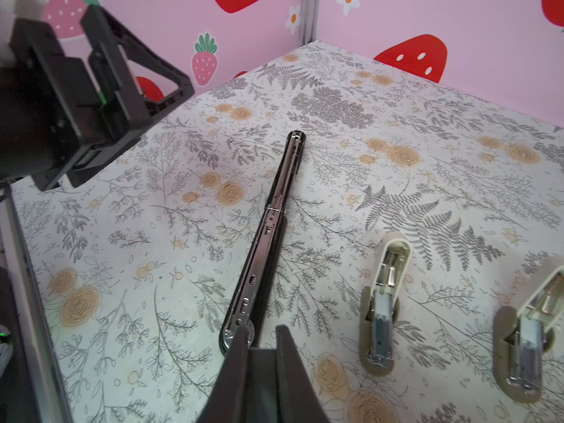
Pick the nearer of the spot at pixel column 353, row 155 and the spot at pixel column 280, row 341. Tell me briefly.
The spot at pixel column 280, row 341 sits closer.
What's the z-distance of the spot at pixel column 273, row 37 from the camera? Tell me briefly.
Roughly 60.6 cm.
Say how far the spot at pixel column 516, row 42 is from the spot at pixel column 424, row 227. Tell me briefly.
My estimate is 38.3 cm.
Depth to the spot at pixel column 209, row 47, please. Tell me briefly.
Depth: 49.8 cm.
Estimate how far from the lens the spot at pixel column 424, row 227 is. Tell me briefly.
The camera is 30.2 cm from the spot at pixel column 424, row 227.
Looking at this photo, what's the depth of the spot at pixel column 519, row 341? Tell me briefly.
21.8 cm from the camera.
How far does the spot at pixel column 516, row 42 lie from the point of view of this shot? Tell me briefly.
I'd say 42.7 cm.
